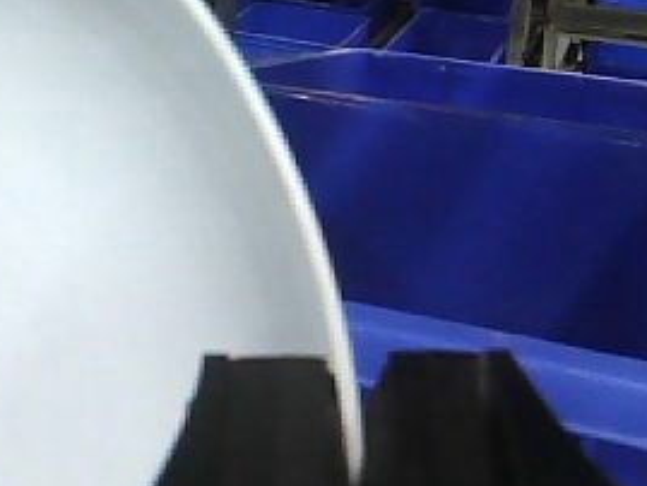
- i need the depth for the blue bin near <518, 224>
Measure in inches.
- approx. 28.4 in
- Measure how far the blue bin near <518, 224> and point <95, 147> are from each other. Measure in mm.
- approx. 577 mm
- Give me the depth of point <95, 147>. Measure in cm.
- approx. 16.5 cm
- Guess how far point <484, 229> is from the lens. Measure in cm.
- approx. 73.1 cm
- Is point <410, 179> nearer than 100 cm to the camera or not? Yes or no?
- yes
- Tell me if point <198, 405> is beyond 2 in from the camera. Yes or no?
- yes
